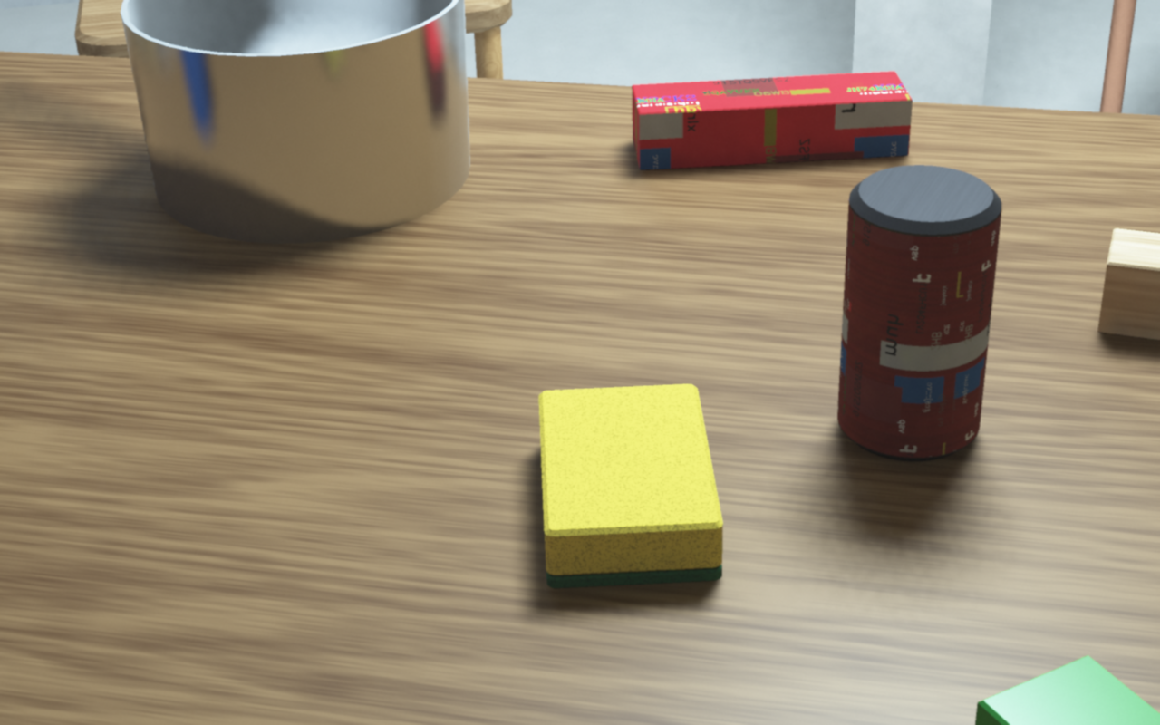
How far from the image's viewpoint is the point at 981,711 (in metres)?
0.60

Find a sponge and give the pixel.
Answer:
(628, 488)

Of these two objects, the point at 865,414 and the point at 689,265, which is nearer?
the point at 865,414

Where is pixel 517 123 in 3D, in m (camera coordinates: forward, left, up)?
(1.173, 0.041, 0.156)

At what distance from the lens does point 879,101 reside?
3.582 ft

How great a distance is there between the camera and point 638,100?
43.41 inches

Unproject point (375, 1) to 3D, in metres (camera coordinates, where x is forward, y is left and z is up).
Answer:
(1.151, 0.131, 0.231)

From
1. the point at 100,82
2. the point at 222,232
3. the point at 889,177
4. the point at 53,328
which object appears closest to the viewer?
the point at 889,177

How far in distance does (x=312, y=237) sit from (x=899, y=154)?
1.196ft

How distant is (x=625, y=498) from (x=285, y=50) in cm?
53.6

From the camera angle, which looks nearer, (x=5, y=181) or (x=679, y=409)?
(x=679, y=409)

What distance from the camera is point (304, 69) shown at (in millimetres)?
977

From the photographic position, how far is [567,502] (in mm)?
751

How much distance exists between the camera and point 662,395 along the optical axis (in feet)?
2.70

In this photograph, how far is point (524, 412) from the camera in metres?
0.87

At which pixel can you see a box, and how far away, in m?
(770,120), 1.093 m

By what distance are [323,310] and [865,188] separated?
31.7 cm

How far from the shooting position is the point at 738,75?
9.365 ft

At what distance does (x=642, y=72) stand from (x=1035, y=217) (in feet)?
6.19
